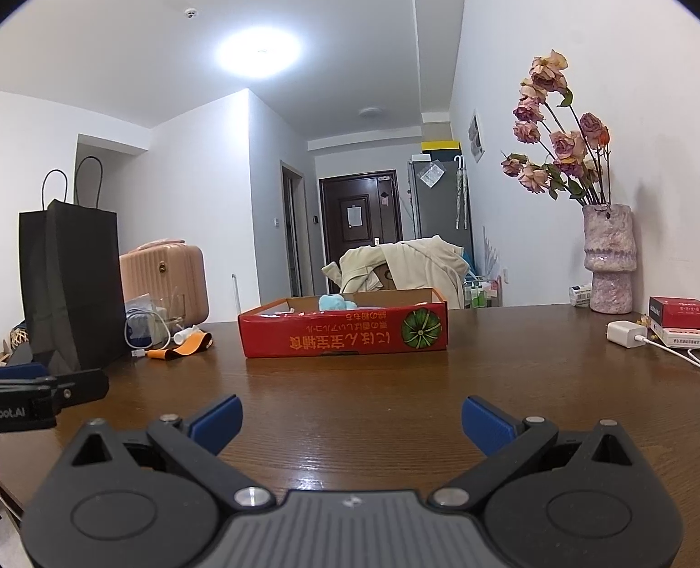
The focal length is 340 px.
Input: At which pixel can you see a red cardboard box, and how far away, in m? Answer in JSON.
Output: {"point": [343, 331], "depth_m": 0.493}
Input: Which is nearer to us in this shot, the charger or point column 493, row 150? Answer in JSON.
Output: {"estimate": "charger"}
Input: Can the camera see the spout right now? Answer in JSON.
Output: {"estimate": false}
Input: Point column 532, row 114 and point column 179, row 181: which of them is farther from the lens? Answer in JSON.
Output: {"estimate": "point column 179, row 181"}
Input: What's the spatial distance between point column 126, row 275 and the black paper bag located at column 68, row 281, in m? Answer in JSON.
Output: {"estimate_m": 0.351}
